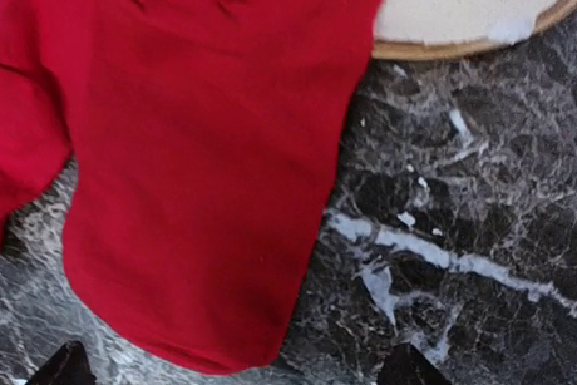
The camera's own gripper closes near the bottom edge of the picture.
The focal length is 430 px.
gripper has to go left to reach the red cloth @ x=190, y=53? yes
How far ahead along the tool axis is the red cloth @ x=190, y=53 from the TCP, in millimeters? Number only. 67
